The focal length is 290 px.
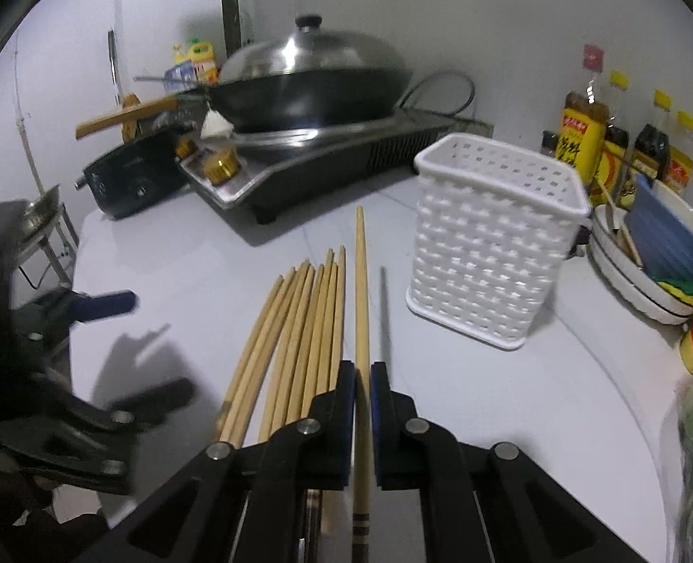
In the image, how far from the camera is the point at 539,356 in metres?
0.18

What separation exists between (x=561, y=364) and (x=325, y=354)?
178 mm

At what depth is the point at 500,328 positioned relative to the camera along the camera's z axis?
0.18 meters

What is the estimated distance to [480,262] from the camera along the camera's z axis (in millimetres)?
156

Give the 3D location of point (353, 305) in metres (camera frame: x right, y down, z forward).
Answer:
(0.005, 0.019, 0.229)

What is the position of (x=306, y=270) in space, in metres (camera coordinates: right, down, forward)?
(-0.036, -0.010, 0.259)

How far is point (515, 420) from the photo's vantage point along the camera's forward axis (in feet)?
0.47

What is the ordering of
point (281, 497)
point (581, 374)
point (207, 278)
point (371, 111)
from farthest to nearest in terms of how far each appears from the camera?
point (371, 111)
point (207, 278)
point (581, 374)
point (281, 497)

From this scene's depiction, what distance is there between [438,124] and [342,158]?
0.635ft

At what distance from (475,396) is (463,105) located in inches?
21.10

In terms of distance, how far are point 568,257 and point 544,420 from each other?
8.02 inches

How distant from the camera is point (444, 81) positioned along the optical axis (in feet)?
1.50

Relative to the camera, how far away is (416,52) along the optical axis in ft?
1.50

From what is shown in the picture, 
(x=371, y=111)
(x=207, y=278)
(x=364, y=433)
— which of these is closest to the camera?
(x=364, y=433)

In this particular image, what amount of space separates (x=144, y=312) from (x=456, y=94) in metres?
0.62

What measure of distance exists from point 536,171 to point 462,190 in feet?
0.33

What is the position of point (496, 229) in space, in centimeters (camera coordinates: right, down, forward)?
(8.0, -2.9, 13.9)

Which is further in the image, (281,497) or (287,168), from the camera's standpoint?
(287,168)

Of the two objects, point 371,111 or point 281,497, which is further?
point 371,111

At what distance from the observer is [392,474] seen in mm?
64

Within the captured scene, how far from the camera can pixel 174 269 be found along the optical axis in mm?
287

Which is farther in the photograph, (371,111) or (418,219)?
(371,111)

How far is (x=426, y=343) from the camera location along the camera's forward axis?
0.20 meters
